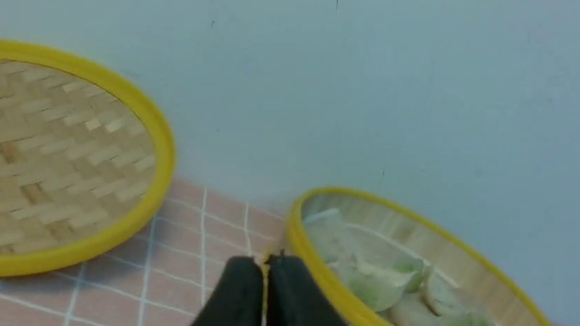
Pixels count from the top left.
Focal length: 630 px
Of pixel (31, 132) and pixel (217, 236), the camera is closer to pixel (31, 132).
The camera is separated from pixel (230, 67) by 58.6 cm.
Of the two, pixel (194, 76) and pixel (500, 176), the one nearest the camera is pixel (194, 76).
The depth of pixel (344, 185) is 66.7 cm.
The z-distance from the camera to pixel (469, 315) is 55.9 cm.
